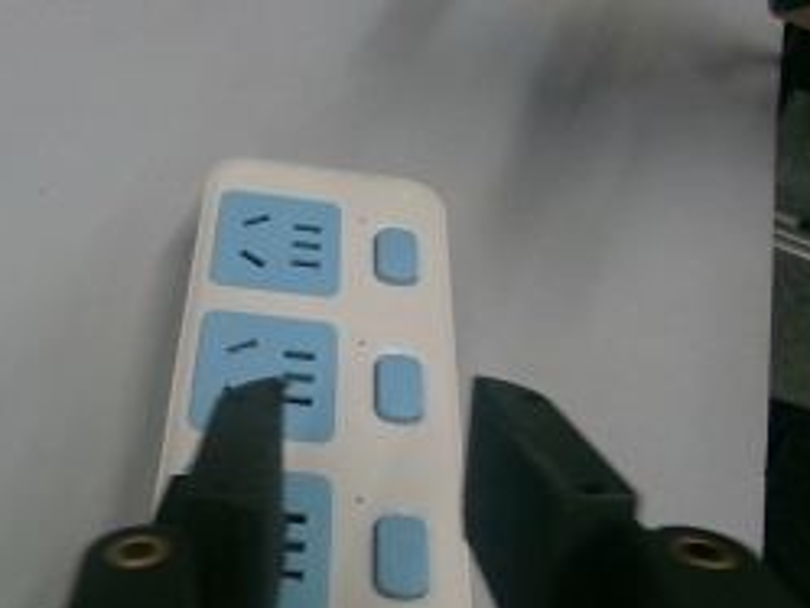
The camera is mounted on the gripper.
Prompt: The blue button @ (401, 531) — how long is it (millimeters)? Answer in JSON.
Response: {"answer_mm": 18}

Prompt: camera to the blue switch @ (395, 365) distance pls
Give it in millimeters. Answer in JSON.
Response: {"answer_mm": 177}

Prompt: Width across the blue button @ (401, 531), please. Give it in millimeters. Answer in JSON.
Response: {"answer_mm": 12}

